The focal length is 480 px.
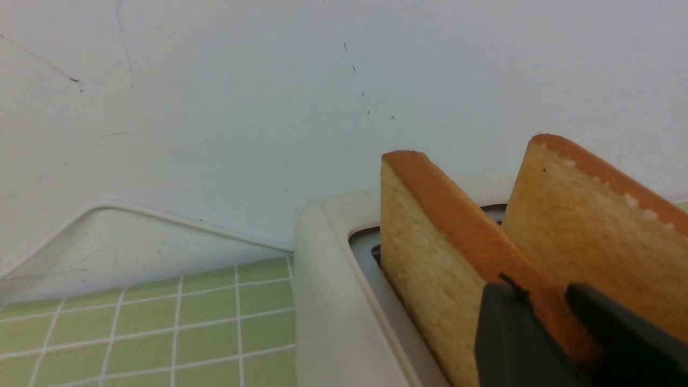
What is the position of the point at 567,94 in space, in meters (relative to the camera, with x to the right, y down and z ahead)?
(0.209, -0.099, 0.462)

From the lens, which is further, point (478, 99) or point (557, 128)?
point (557, 128)

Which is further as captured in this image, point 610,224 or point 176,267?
point 176,267

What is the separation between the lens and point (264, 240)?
0.46 m

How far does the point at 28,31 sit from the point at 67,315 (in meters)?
0.22

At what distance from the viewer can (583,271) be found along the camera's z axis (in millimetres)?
173

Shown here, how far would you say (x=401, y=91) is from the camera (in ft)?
1.37

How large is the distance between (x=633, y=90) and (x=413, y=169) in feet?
1.33

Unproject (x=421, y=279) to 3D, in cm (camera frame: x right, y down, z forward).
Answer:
(2.5, 2.7, 16.3)

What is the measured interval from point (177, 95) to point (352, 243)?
0.23 m

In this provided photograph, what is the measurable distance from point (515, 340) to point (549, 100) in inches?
16.51

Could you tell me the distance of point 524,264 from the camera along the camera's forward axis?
124 millimetres

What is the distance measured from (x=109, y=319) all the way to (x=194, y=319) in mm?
68

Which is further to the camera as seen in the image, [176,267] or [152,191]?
[176,267]

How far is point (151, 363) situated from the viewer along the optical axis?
1.180ft

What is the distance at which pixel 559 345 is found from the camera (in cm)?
10.0

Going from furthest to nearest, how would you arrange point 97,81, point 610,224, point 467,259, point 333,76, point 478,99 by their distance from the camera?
point 478,99 → point 333,76 → point 97,81 → point 610,224 → point 467,259

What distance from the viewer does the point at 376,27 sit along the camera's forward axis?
0.39 meters

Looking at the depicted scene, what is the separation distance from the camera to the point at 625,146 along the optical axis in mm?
514

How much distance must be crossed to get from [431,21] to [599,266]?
282mm

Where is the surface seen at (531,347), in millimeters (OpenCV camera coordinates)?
(34, 27, 90)

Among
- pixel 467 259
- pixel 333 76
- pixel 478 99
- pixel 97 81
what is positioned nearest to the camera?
pixel 467 259

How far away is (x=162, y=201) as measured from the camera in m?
0.42
